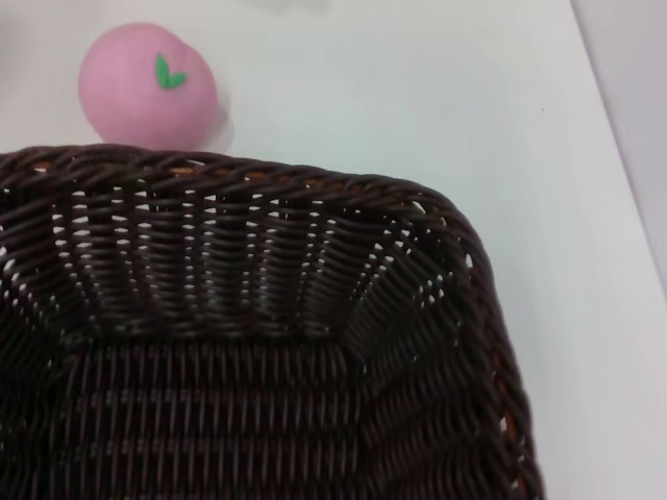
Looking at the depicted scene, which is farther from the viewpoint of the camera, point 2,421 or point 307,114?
point 307,114

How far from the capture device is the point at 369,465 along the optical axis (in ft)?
0.975

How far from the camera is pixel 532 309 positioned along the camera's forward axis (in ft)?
1.144

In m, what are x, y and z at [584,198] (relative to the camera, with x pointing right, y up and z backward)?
(0.153, 0.033, -0.399)

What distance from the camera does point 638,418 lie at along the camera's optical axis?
33.0 centimetres

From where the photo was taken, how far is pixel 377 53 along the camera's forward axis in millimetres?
425

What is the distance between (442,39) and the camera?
446 millimetres

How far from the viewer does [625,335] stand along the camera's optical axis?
354 millimetres

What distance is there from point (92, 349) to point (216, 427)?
71 mm

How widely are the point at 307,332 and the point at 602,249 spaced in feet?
0.615

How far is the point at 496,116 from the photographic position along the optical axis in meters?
0.420

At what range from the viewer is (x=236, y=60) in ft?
1.293

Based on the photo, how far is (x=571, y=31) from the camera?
1.579 ft

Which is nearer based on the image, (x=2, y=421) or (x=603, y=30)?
(x=2, y=421)

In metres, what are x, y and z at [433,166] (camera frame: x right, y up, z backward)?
(0.057, 0.052, -0.386)

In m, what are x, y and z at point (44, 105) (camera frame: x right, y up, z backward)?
(-0.163, 0.080, -0.350)

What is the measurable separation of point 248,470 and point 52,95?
0.756ft

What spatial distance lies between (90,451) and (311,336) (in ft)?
0.376

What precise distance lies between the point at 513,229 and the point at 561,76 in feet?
0.483

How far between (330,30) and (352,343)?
0.723 ft
